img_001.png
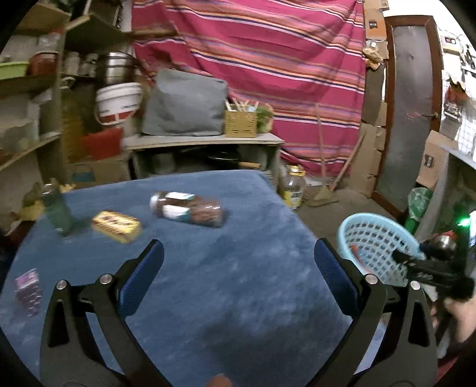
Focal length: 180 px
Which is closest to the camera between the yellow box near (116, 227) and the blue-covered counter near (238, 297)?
The nearer one is the blue-covered counter.
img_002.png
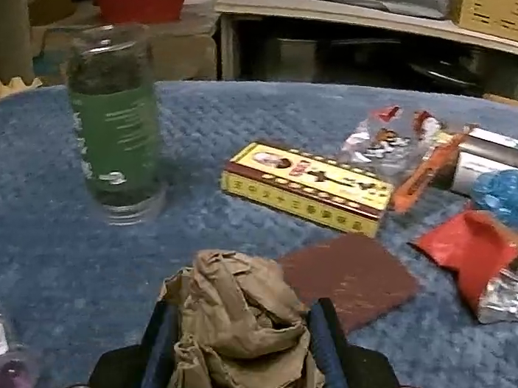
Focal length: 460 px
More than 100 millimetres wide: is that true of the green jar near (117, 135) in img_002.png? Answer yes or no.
no
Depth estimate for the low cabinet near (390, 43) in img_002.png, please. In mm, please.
About 941 millimetres.
